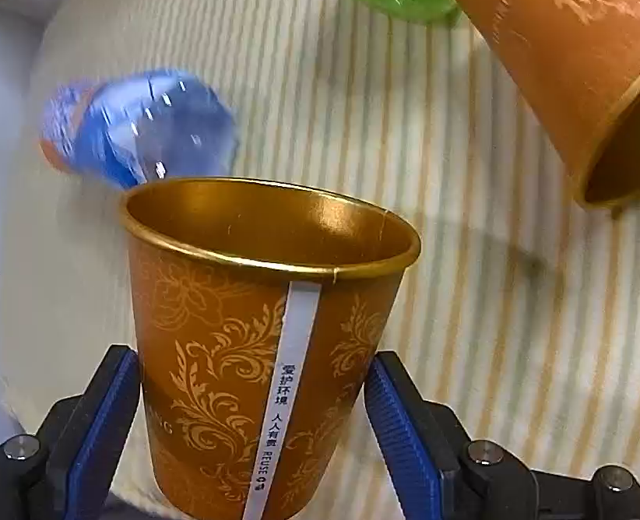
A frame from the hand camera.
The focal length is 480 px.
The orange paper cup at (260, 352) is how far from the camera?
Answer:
The camera is 9.2cm from the orange paper cup at (260, 352).
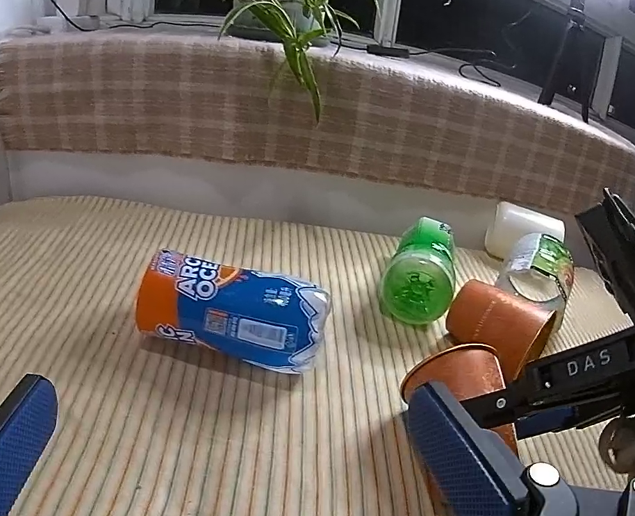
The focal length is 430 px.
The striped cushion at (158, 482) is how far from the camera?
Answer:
The camera is 20.1cm from the striped cushion at (158, 482).
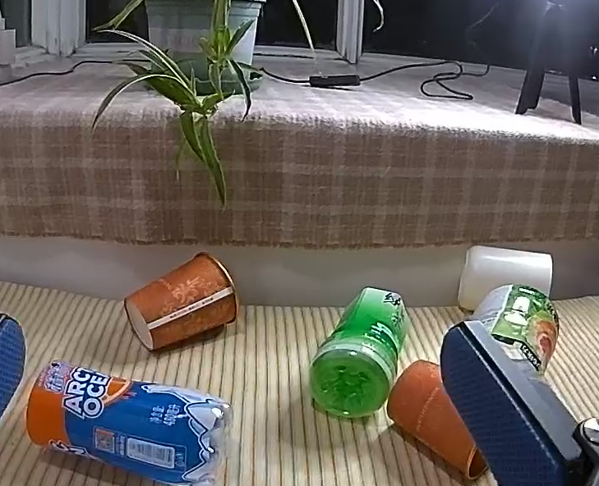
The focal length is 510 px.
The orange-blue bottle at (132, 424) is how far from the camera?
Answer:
The camera is 27.6cm from the orange-blue bottle at (132, 424).
